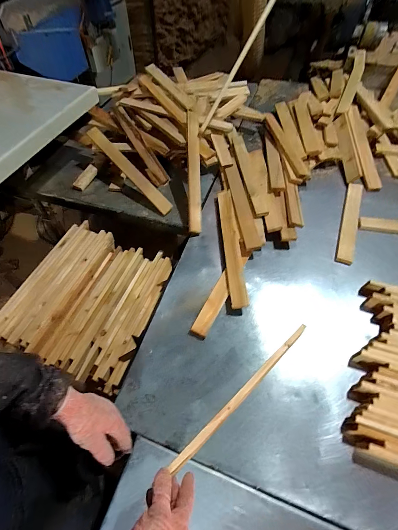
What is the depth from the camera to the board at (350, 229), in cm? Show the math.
Opposite edges: (355, 183), (343, 264)
Actual span across the line of sight ≈ 28.6 cm
Span in pixels = √((355 - 343)² + (264 - 183)²) = 82 px
Focal length ≈ 250 px
Distance = focal length × actual span / span in pixels = 250 × 28.6 / 82 = 87.2 cm
